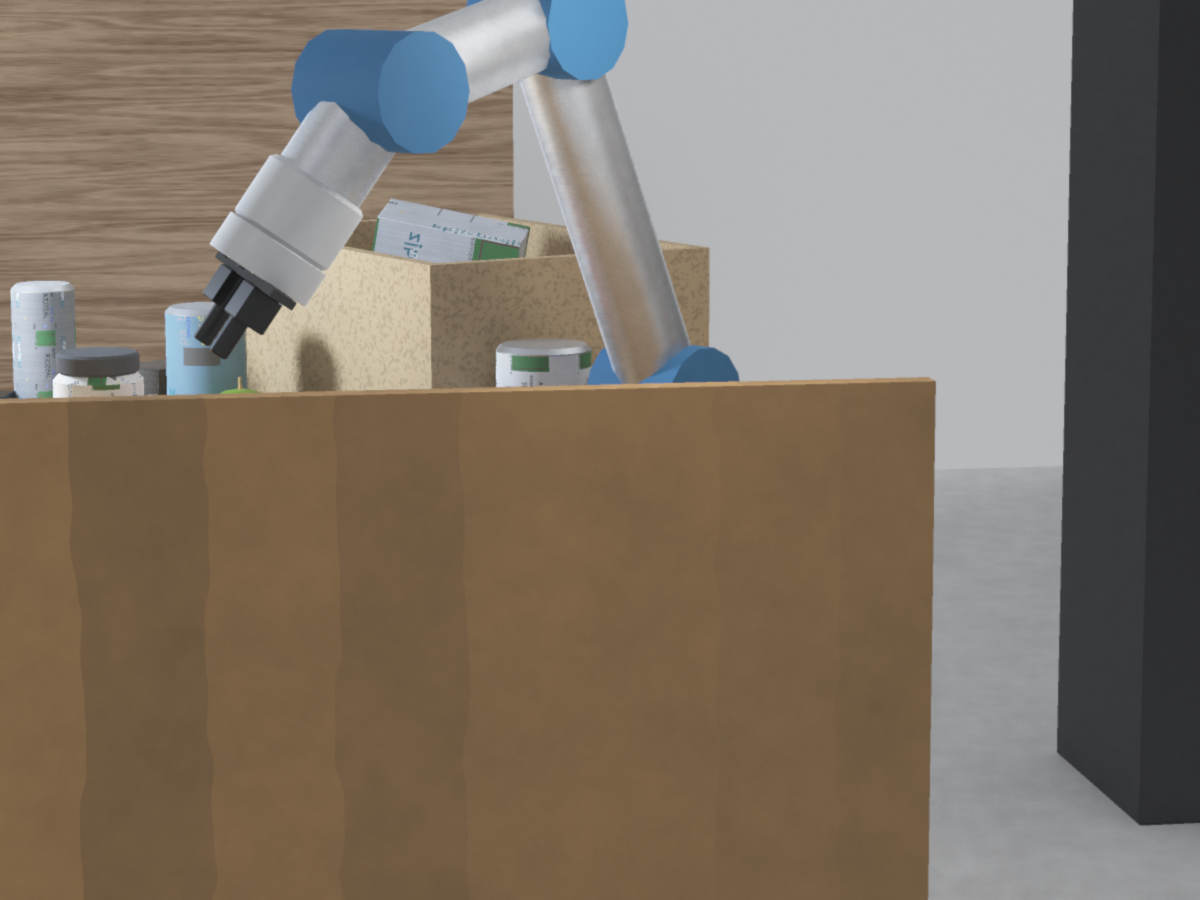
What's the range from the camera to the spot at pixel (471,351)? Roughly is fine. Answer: Approximately 2.5 metres.
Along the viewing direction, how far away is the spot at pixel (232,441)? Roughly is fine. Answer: Approximately 2.0 metres.
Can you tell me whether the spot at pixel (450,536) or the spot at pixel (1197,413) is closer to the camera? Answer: The spot at pixel (450,536).
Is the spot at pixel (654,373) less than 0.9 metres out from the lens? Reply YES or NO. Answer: NO.
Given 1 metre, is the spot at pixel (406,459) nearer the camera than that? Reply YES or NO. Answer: NO.
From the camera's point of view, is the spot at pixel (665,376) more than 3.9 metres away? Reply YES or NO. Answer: NO.
